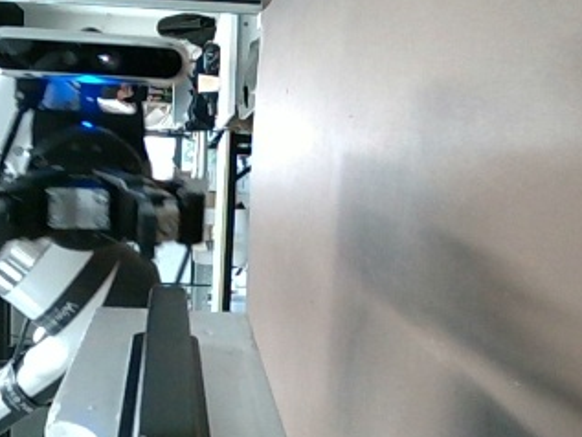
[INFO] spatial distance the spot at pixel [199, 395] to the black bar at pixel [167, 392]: 3.5 centimetres
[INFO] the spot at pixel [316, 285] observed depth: 75.2 centimetres
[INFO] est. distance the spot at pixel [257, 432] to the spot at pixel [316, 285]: 54.0 centimetres
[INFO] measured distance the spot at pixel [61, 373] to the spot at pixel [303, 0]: 59.4 centimetres
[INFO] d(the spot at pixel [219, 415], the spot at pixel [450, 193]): 22.6 centimetres
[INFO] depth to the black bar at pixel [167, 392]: 18.8 centimetres
